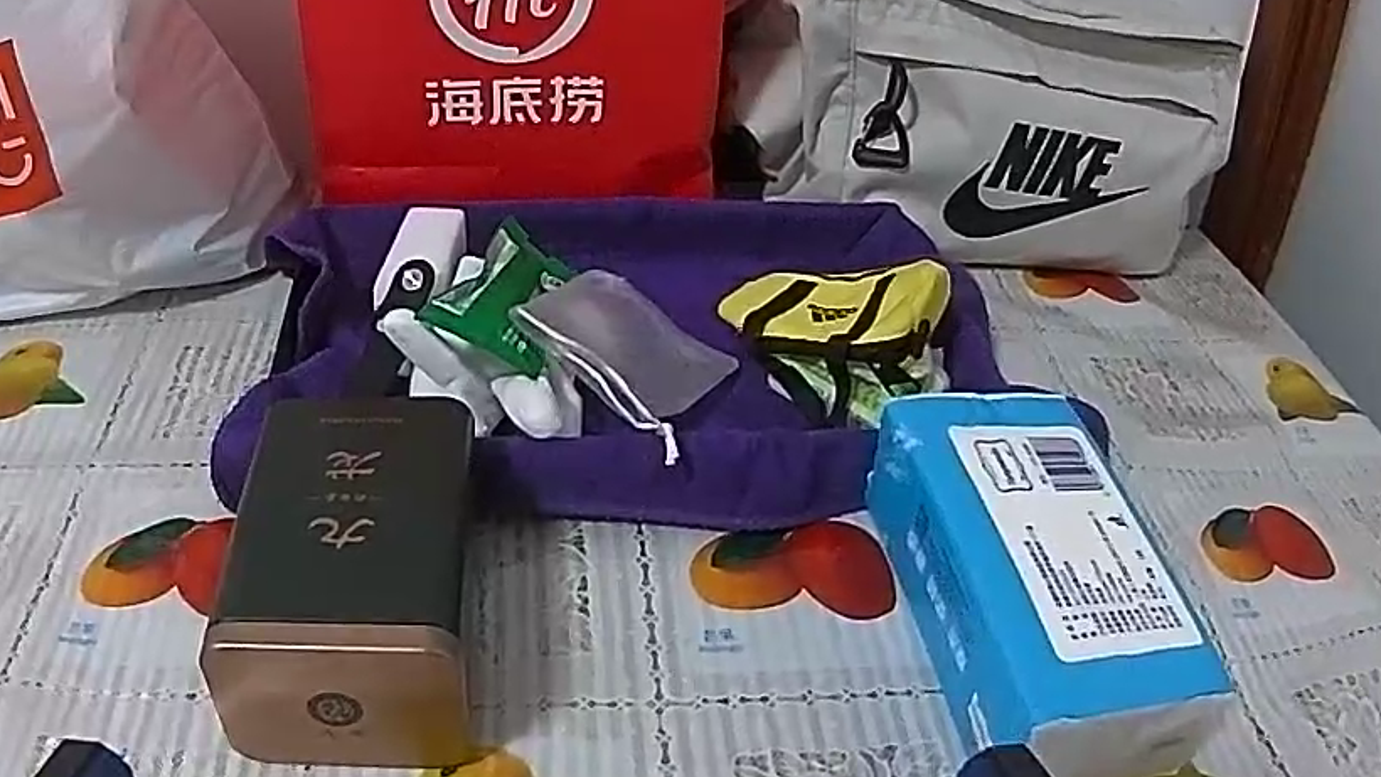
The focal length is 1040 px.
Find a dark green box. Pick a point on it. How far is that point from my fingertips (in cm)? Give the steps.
Where the fingertips would meet: at (542, 734), depth ≈ 13.1 cm
Dark green box: at (342, 572), depth ≈ 31.6 cm
Forward = object depth - fingertip depth = 31.6 - 13.1 = 18.5 cm
Right of the fingertips ≈ -6.2 cm
Down from the fingertips ≈ -0.1 cm
Distance = √(forward² + right² + down²) = √(18.5² + (-6.2)² + (-0.1)²) = 19.5 cm
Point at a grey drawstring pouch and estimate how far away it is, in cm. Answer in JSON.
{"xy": [630, 348], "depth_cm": 47.3}
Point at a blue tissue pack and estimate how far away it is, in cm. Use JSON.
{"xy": [1041, 572], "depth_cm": 32.2}
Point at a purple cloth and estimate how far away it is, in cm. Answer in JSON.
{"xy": [726, 482], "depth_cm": 40.6}
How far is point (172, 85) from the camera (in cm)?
47.0
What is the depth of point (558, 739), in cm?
34.5
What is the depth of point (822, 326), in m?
0.468
